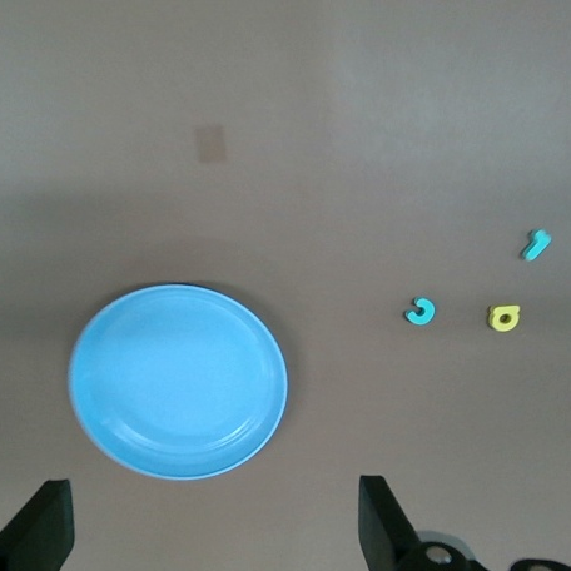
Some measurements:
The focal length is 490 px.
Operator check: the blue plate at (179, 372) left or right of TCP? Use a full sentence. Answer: For alignment with the blue plate at (179, 372), the direction of travel is left.
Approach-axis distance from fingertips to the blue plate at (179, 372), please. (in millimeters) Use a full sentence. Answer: Looking down the gripper's axis, the fingertips are behind the blue plate at (179, 372) by 294mm.
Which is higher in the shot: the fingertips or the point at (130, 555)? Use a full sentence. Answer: In the shot, the fingertips appear higher than the point at (130, 555).
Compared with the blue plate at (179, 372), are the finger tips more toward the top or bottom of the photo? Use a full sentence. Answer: The finger tips are nearer the bottom of the photo than the blue plate at (179, 372).
